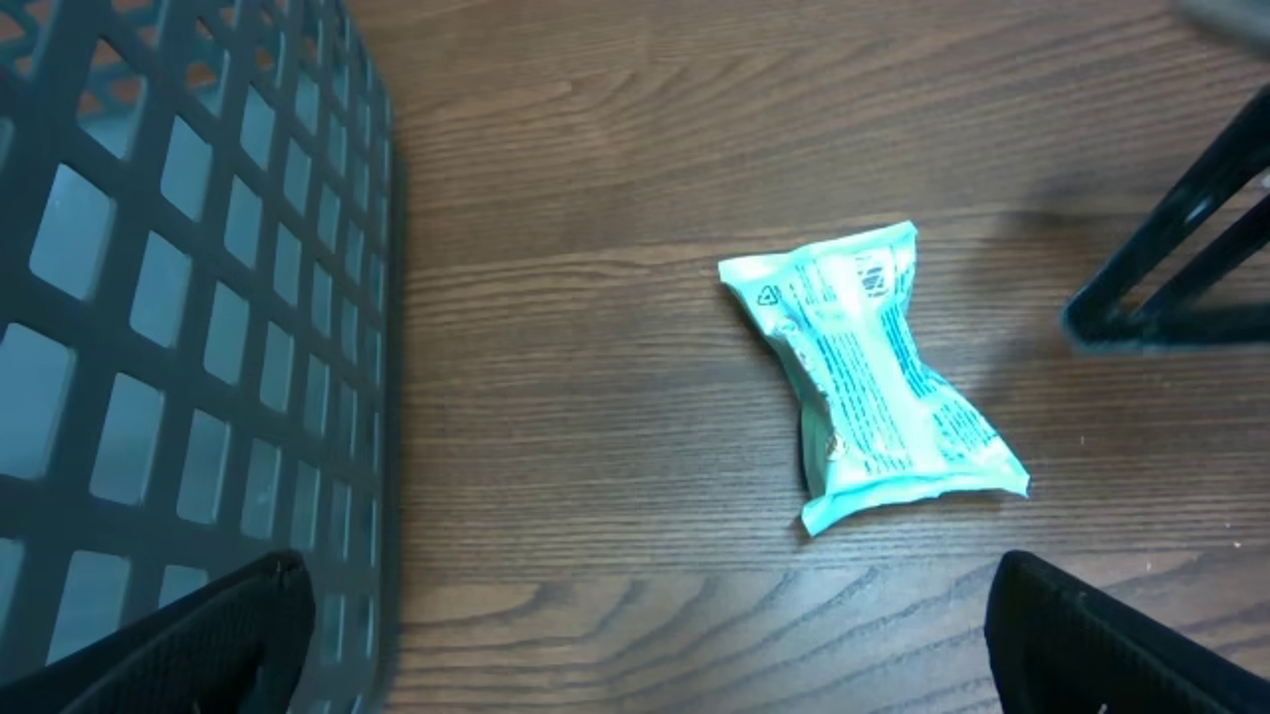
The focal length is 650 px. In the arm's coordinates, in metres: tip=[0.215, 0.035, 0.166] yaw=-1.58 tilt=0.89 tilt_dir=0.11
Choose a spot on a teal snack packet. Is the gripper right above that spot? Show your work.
Teal snack packet: at (901, 445)
Going straight down, the gripper lands at: (698, 626)
Gap right in the image ≈ 0.078 m
Gap up in the image ≈ 0.061 m
Image right, in the arm's axes = (cos(yaw), sin(yaw)) = (cos(-1.58), sin(-1.58)) = (-0.009, -1.000)
Image up, in the arm's axes = (-sin(yaw), cos(yaw)) = (1.000, -0.009)
Move = gap right * image right + gap up * image up = 0.078 * (-0.009, -1.000) + 0.061 * (1.000, -0.009) = (0.060, -0.079) m
New position = tip + move = (0.215, 0.035) + (0.060, -0.079) = (0.275, -0.044) m
Distance to move = sqrt(0.060^2 + (-0.079)^2) = 0.099 m
Lined up (within 0.02 m)? 0.099 >= 0.02, so no
